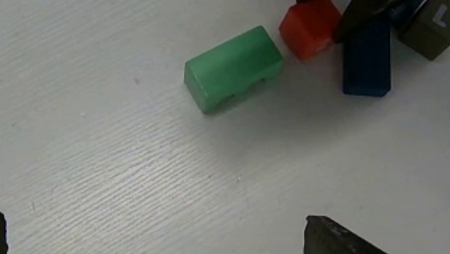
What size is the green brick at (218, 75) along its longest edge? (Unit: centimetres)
Approx. 6.3 centimetres

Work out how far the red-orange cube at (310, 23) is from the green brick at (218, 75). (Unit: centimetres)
Approx. 7.1 centimetres

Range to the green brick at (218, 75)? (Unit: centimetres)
Approx. 34.8 centimetres

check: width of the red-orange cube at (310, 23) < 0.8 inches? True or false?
False

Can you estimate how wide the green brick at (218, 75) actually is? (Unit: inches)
Approx. 1.4 inches

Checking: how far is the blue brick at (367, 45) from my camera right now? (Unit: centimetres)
Approx. 37.1 centimetres

